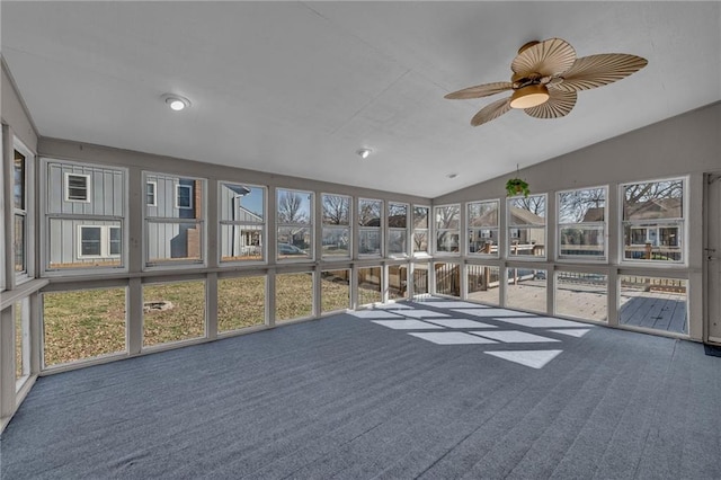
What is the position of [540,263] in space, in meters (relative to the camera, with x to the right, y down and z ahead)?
(3.44, 0.44, 5.73)

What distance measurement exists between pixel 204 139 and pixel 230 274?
205 cm

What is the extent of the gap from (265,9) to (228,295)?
3970mm

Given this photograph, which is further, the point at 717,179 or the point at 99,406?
the point at 717,179

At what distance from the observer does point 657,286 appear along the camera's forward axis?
15.4ft

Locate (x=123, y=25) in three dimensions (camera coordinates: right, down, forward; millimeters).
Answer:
(-1589, -1438, 2008)

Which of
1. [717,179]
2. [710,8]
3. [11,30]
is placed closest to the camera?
[11,30]

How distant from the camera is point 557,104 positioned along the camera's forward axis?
263 centimetres

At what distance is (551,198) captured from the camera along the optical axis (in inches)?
222

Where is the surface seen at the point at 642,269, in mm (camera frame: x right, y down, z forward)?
(4434, 469, 4707)

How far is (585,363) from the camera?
139 inches

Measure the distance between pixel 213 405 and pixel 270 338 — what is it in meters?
1.81

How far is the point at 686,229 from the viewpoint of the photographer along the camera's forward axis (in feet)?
14.4

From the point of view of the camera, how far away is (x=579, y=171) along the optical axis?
5.29m

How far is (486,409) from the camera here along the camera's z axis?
8.58 ft

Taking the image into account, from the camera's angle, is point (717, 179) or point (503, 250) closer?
point (717, 179)

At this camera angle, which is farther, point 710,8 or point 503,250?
point 503,250

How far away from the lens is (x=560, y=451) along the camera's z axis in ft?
6.92

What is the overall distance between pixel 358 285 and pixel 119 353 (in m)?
4.05

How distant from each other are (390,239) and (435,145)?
289 cm

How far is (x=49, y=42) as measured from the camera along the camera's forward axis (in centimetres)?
209

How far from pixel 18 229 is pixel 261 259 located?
2.78 metres

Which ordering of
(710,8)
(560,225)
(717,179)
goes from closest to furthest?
1. (710,8)
2. (717,179)
3. (560,225)
